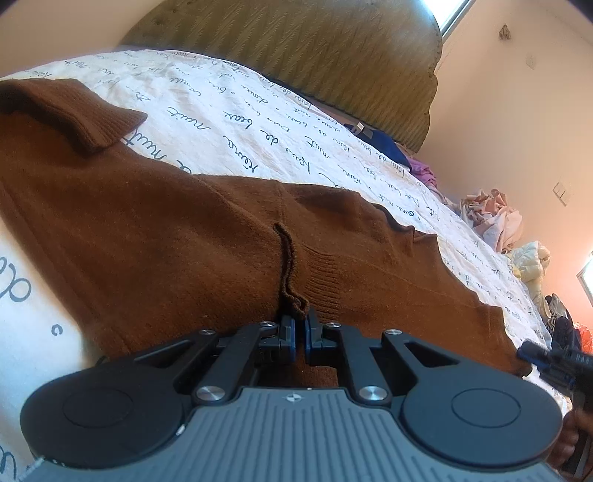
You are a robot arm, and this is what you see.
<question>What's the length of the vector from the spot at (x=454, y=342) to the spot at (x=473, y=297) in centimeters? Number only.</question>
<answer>15.7</answer>
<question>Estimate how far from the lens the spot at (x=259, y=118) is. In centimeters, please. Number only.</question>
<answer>30.7</answer>
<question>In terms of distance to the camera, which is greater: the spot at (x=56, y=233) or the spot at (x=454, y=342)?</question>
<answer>spot at (x=454, y=342)</answer>
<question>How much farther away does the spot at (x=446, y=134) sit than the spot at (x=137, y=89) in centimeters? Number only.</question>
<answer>164.3</answer>
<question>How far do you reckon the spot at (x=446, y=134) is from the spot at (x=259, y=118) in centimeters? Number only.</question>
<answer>214.9</answer>
